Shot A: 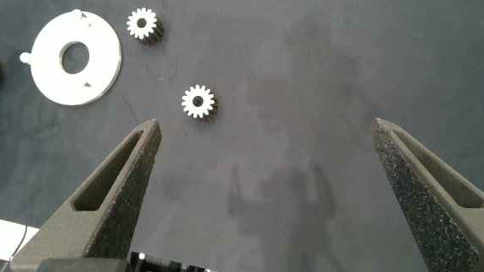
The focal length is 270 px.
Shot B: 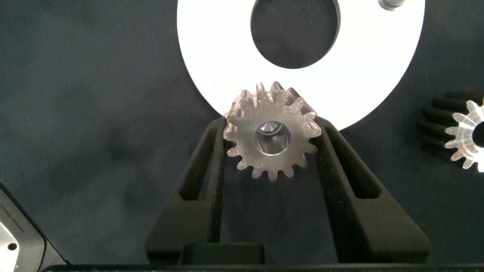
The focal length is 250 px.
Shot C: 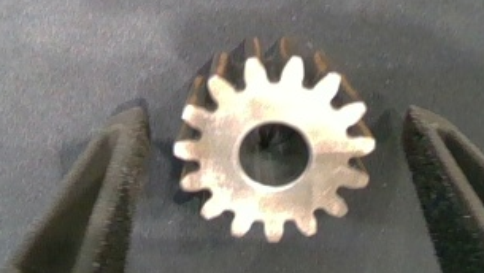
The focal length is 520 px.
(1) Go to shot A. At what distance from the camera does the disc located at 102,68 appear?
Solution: approx. 38.3 centimeters
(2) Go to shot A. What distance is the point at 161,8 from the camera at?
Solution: approx. 38.9 centimeters
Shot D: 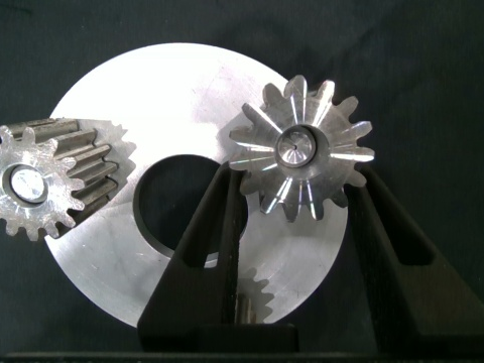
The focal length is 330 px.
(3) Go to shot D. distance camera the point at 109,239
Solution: approx. 15.1 centimeters
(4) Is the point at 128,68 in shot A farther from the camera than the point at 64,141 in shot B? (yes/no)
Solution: yes
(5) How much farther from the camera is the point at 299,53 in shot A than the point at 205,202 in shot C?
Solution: 25.0 centimeters
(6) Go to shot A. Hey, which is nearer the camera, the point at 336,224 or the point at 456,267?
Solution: the point at 456,267
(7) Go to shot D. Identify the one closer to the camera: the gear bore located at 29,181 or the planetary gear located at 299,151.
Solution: the planetary gear
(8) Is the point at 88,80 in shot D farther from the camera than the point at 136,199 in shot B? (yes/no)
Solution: no
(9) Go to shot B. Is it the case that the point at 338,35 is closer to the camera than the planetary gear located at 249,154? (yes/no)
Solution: no
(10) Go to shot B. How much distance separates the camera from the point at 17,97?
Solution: approx. 17.5 centimeters
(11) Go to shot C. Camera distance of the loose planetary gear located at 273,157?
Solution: approx. 11.1 centimeters
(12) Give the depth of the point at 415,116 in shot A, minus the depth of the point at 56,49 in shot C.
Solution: 20.8 centimeters
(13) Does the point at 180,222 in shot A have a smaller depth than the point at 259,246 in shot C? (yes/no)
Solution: no
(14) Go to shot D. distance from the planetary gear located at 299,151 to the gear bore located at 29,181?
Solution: approx. 9.1 centimeters
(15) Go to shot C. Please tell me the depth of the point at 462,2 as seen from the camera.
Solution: approx. 12.1 centimeters
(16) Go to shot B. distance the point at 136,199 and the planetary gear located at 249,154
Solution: approx. 12.2 centimeters
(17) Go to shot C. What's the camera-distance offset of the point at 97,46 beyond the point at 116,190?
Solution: approx. 3.0 centimeters
